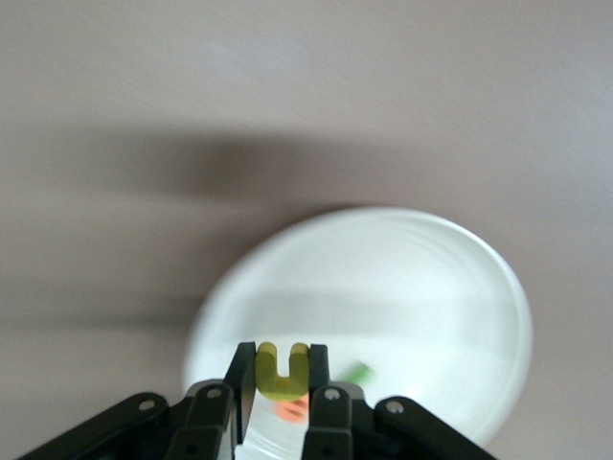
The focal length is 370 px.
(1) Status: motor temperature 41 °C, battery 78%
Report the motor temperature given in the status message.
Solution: 41 °C
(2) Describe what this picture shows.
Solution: A black gripper holds a small yellow U-shaped piece over a round white dish that has a green piece and an orange piece in it.
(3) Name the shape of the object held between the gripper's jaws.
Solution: U-shaped
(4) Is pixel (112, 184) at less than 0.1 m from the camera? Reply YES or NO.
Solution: NO
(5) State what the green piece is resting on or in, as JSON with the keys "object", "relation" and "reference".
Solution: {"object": "green piece", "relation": "in", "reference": "white dish"}
